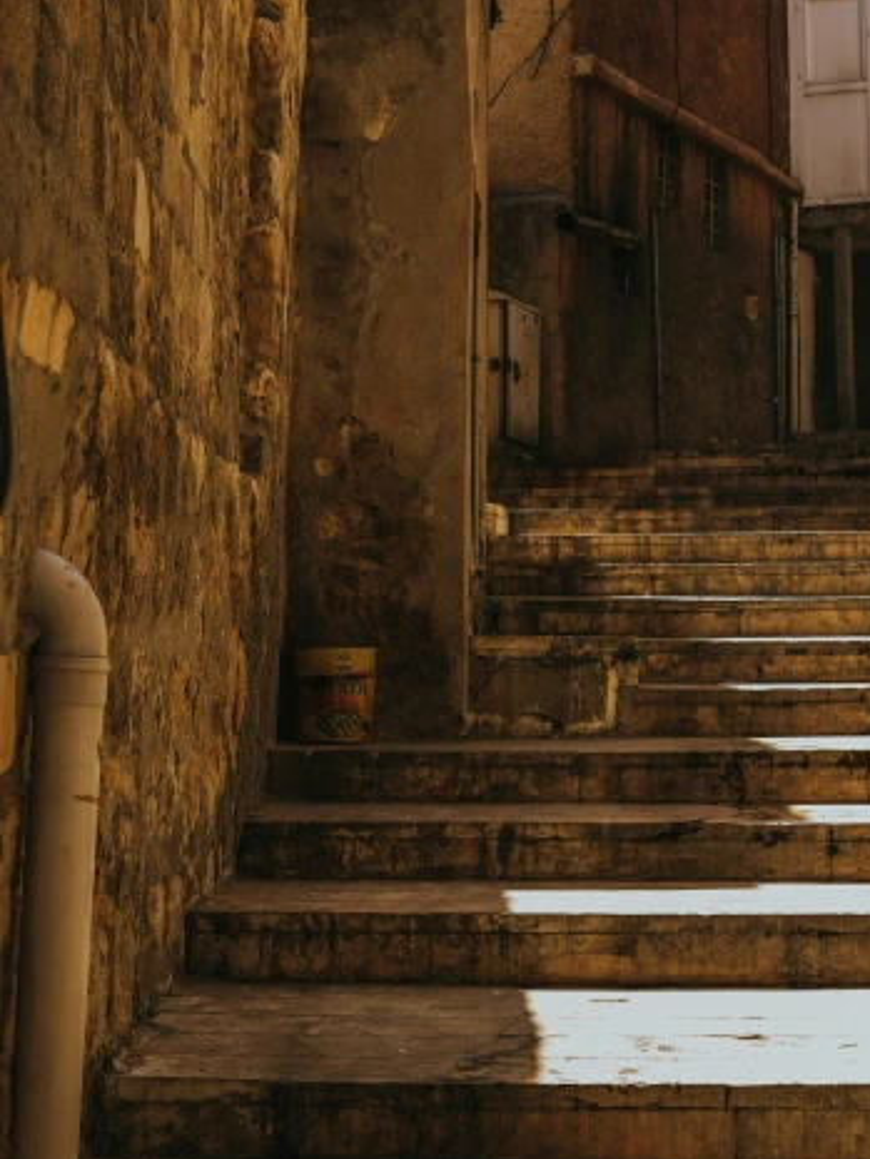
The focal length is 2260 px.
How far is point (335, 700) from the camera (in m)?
7.367
